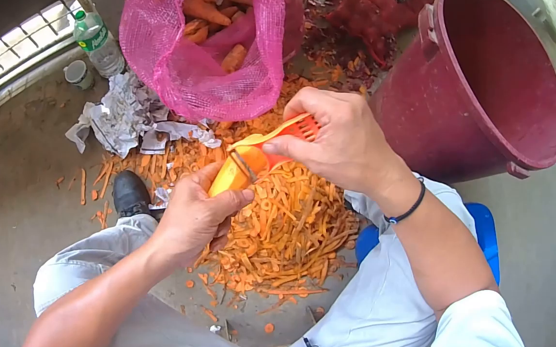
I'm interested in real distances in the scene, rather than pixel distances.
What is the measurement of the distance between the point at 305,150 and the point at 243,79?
37.8cm

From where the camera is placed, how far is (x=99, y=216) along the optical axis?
79.4 cm

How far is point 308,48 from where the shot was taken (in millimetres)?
978

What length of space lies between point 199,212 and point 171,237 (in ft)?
0.130

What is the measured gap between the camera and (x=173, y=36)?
476mm

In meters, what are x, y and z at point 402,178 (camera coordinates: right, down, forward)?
(0.125, 0.006, 0.281)

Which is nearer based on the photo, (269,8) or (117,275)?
(117,275)

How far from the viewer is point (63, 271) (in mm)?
309

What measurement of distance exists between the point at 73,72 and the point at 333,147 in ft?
3.098

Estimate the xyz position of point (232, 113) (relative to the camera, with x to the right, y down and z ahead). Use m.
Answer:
(-0.090, -0.120, 0.580)

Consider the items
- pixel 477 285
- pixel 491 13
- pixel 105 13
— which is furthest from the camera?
pixel 105 13

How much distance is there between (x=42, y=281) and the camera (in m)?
0.295

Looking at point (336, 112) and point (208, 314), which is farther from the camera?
point (208, 314)

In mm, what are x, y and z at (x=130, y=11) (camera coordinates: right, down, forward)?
(-276, -309, 456)

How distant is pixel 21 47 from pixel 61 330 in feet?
4.146

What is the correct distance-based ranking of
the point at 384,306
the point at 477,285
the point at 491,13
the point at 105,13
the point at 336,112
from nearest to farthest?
1. the point at 336,112
2. the point at 477,285
3. the point at 384,306
4. the point at 491,13
5. the point at 105,13

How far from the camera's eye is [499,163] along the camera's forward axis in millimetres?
490

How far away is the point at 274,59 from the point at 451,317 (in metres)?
0.537

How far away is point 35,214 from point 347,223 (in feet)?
3.381

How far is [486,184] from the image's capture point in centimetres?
88.0

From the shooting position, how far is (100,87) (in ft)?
2.848

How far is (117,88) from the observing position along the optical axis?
74.6 cm

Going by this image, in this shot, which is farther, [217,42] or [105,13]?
[105,13]
